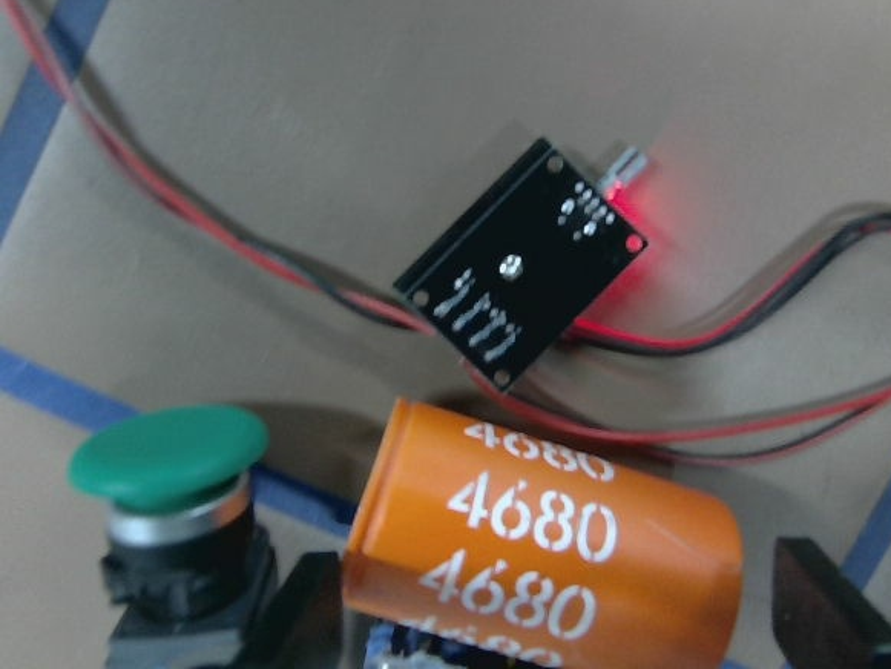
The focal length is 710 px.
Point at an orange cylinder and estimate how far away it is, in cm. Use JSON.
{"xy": [506, 542], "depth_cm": 13.8}
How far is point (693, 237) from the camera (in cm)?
18.2
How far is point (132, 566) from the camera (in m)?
0.15
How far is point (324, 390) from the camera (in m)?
0.18
